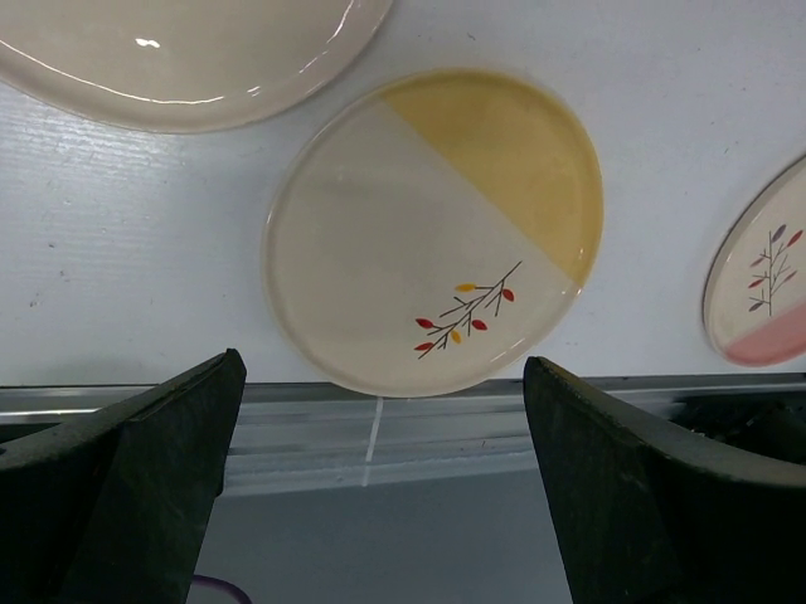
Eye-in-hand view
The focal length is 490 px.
The plate at (435, 225) lies roughly 153 mm from the fingertips.
